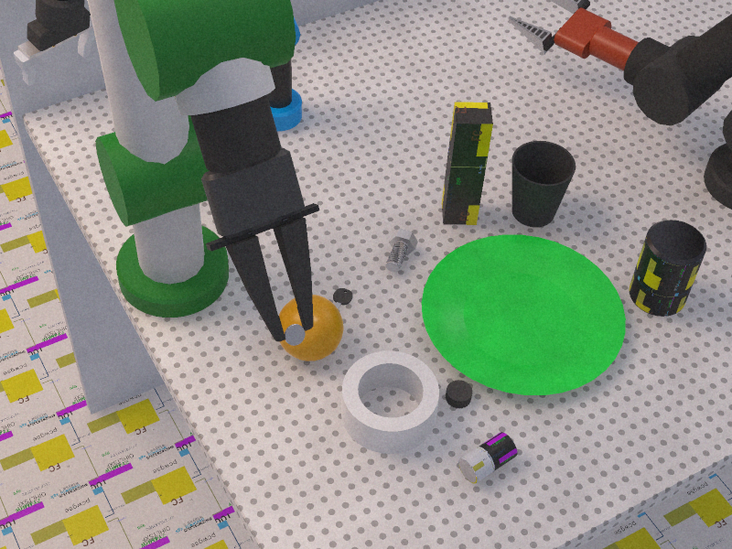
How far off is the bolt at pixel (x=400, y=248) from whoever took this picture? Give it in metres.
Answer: 1.53m
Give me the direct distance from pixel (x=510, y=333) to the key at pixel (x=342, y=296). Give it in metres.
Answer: 0.22m
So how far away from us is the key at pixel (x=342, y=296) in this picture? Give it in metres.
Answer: 1.50m
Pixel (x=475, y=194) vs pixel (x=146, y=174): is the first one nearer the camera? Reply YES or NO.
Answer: NO
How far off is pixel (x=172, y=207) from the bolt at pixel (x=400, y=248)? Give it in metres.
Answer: 0.33m
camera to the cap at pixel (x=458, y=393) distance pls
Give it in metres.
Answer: 1.40m
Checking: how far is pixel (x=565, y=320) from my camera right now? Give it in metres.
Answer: 1.49m
